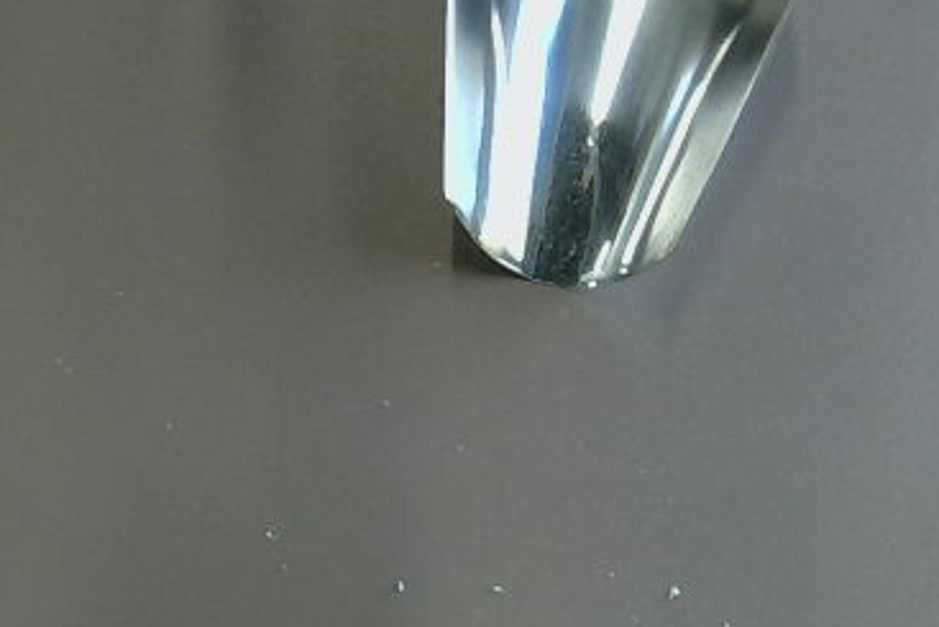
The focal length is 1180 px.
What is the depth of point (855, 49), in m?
0.346
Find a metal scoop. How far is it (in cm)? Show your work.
Pixel: (615, 8)
Opposite edges: (446, 84), (753, 84)
Span in the image = 753 - 446 = 307 px
True span: about 8.4 cm
Distance = focal length * true span / span in the image = 1180 * 8.4 / 307 = 32.3 cm
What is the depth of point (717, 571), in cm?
34.5
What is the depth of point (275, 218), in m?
0.360
